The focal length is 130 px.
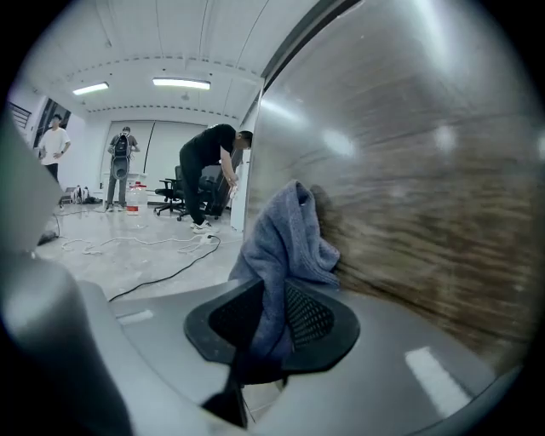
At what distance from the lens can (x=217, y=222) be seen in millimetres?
1791

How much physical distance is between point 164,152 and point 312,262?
13.730 ft

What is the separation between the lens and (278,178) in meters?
0.141

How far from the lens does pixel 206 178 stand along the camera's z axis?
187.1 centimetres

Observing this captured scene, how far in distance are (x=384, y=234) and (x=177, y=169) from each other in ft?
10.017

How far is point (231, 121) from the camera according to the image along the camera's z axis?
9.940 ft

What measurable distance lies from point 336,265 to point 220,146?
4.547ft

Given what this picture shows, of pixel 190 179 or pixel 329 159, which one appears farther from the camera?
pixel 190 179

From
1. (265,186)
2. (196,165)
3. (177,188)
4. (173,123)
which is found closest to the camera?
(265,186)

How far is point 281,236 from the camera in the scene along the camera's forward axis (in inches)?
4.16

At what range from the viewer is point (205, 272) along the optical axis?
60.8 centimetres

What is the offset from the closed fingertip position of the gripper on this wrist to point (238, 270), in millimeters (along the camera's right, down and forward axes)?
(-32, 3, 14)

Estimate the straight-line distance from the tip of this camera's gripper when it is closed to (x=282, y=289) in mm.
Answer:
17

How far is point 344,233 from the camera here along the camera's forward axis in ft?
0.233

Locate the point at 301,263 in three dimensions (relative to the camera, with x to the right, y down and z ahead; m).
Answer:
(0.019, 0.038, 0.096)

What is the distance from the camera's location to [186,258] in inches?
27.65

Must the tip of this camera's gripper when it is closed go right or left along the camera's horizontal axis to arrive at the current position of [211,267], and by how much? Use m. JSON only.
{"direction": "left", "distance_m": 0.378}

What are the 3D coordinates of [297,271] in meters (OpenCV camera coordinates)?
(0.016, 0.046, 0.098)

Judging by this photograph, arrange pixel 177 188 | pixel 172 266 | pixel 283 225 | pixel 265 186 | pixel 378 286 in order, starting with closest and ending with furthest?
pixel 378 286
pixel 283 225
pixel 265 186
pixel 172 266
pixel 177 188

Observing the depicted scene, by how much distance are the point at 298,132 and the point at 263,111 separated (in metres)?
0.152

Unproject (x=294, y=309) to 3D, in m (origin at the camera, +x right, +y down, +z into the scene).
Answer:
(0.013, 0.072, 0.084)

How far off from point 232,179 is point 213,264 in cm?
99.6

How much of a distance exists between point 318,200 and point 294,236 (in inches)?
1.42

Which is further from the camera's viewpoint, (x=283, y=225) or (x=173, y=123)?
(x=173, y=123)

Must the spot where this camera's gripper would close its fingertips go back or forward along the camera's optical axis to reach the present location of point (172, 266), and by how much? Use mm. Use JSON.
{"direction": "forward", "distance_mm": 467}

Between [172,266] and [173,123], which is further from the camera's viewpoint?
[173,123]

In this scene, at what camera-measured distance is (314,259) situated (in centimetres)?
9.4
